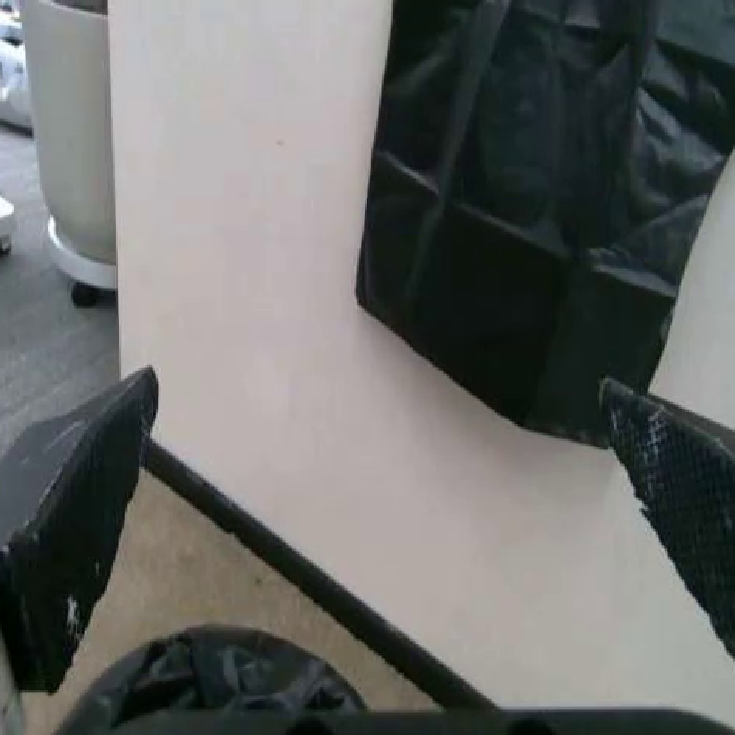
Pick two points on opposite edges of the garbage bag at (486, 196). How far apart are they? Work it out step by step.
True size ~ 27.8 cm
Opposite edges: (371, 180), (699, 226)
Size in the image = sqrt((699 - 371)**2 + (226 - 180)**2) = 331 px
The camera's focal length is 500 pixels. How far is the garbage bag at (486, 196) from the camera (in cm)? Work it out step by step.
Depth = focal length * true size / size in the image = 500 * 27.8 / 331 = 42.0 cm
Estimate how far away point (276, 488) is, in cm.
76.0
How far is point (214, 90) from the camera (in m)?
0.604
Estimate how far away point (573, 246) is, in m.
0.391
